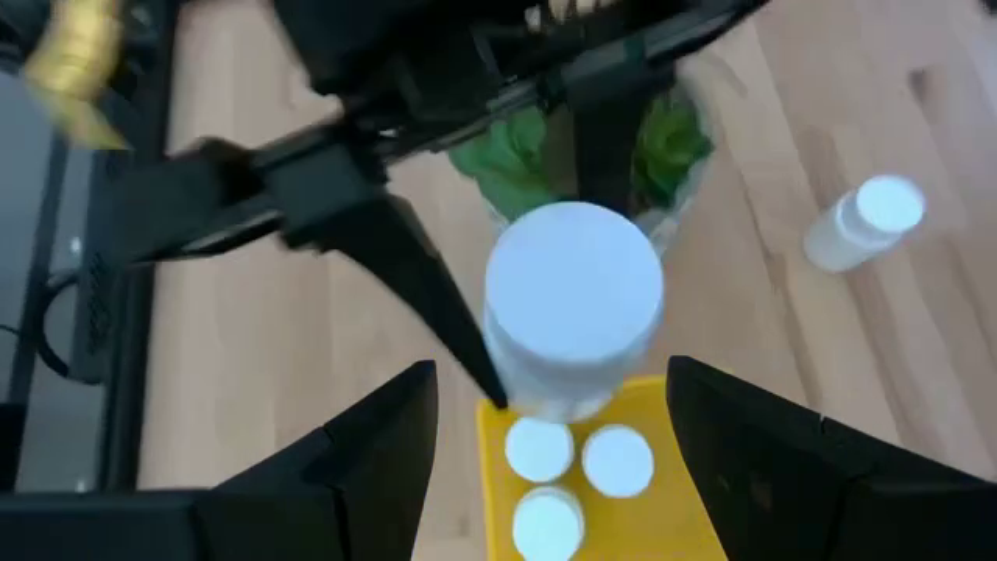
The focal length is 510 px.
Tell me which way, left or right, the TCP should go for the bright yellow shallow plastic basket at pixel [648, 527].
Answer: Right.
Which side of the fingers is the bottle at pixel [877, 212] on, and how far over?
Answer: Right by 8.2 in.
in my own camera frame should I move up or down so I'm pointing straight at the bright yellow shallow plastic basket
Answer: Down.
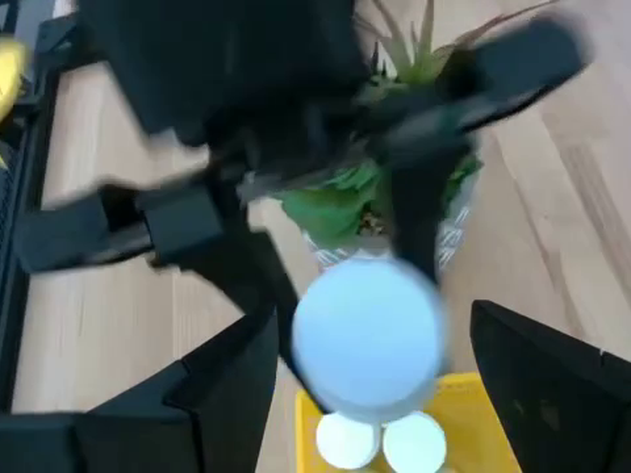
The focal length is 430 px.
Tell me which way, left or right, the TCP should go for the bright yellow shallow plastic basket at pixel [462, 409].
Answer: Right.
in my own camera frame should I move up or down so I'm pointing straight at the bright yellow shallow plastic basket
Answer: Down.
